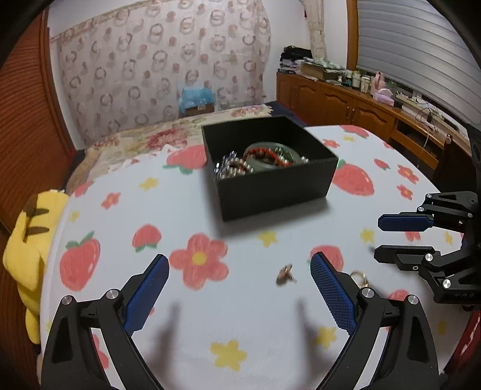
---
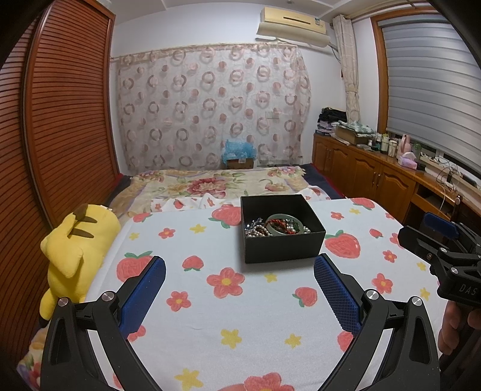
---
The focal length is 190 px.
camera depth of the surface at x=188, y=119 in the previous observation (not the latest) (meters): 1.155
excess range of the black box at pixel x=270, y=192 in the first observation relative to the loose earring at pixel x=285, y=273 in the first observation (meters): 0.030
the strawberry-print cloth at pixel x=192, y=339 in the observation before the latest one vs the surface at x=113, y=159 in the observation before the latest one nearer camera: strawberry-print cloth at pixel x=192, y=339 in the observation before the latest one
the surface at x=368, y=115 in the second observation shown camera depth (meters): 1.543
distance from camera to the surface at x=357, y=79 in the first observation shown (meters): 1.141
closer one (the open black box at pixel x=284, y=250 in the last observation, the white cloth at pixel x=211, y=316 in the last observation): white cloth
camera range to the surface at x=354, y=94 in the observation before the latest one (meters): 1.023
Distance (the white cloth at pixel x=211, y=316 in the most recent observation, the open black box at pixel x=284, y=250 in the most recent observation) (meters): 0.146
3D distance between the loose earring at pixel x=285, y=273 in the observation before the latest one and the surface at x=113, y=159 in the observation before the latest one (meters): 1.049
